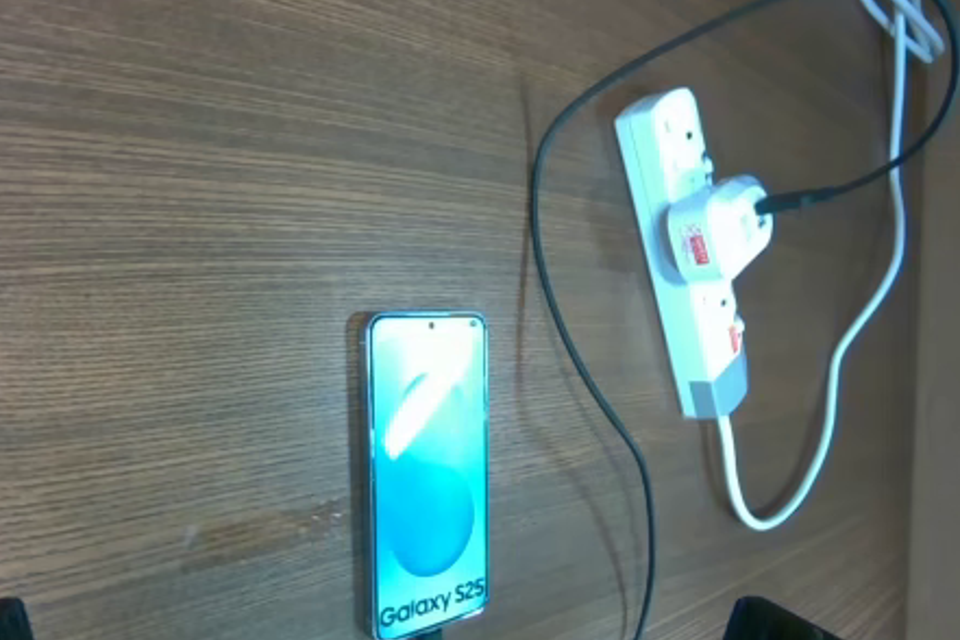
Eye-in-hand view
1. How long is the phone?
14.7 cm
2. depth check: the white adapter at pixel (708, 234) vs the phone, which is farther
the white adapter
